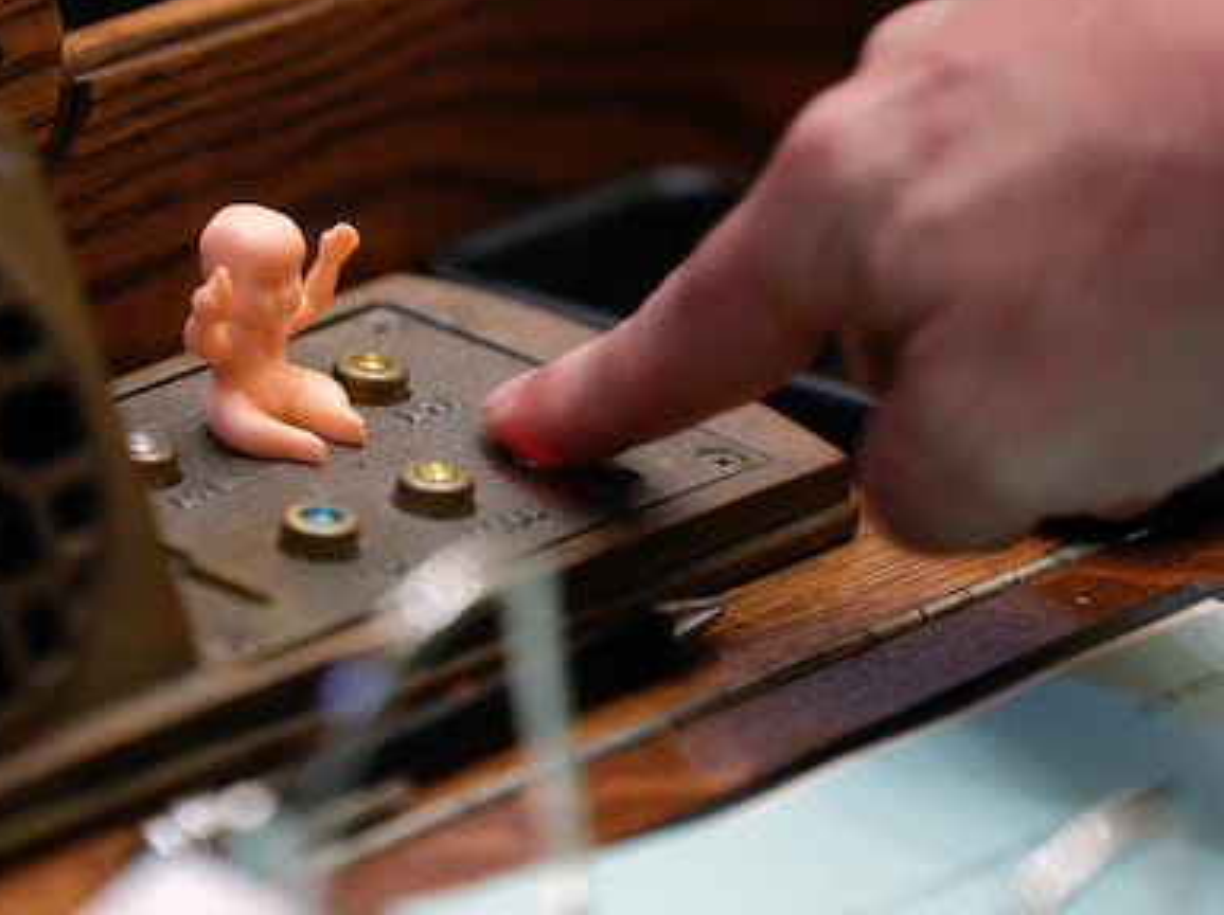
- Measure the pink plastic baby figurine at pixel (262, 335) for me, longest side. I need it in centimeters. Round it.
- 4 cm.
